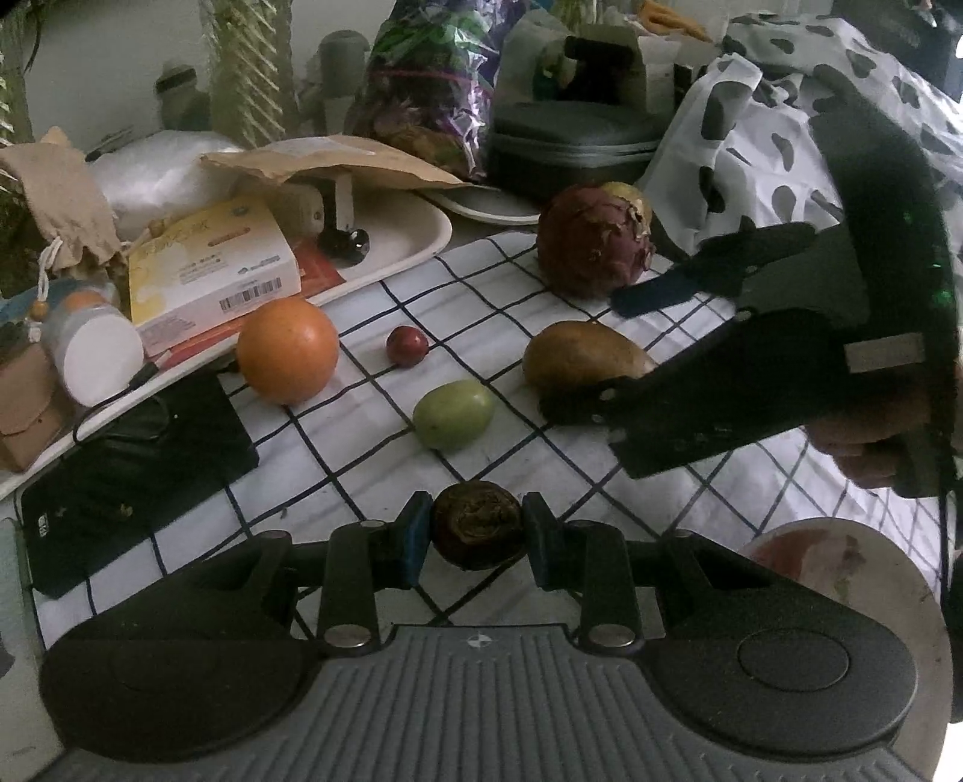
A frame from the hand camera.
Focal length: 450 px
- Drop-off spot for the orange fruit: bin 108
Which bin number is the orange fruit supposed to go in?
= The orange fruit should go in bin 108.
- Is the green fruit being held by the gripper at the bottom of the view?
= No, the green fruit is resting on the cloth.
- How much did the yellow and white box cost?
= Can't tell from the photo.
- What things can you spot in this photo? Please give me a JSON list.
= ["orange round fruit", "small red fruit", "green oval fruit", "brown oval item", "dark round fruit held in a gripper", "dark red round item with peeling skin", "yellow and white box with a barcode", "black flat device", "white tray", "white cloth with black grid lines", "white cloth with dark spots", "dark zippered case", "black gripper", "plate"]
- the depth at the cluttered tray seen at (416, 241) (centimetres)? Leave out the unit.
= 30.7
